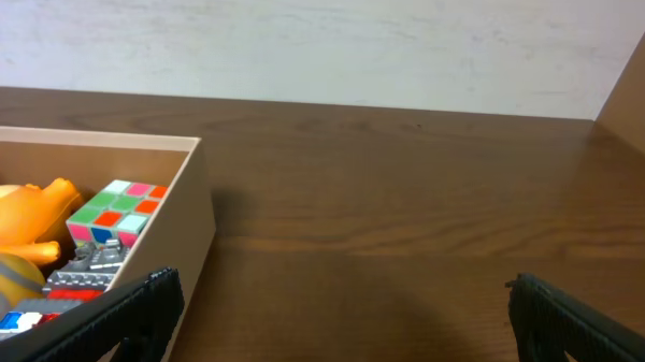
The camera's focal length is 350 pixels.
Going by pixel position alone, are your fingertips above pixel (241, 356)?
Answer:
yes
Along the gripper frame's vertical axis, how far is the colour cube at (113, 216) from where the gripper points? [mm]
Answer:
62 mm down
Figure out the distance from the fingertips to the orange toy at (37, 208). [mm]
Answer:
about 259 mm
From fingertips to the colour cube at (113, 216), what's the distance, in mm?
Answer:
about 225 mm
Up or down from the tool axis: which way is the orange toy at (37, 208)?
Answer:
down
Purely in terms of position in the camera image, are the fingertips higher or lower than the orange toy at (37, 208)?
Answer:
lower
